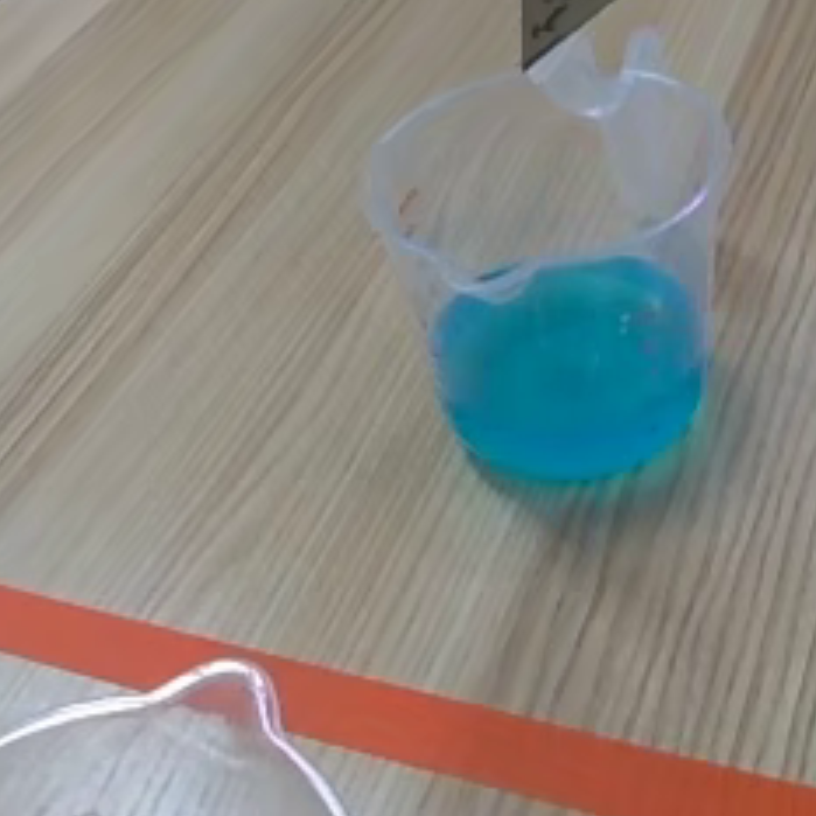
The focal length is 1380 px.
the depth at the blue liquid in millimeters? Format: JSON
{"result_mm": 349}
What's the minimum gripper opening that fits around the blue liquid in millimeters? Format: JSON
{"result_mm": 70}
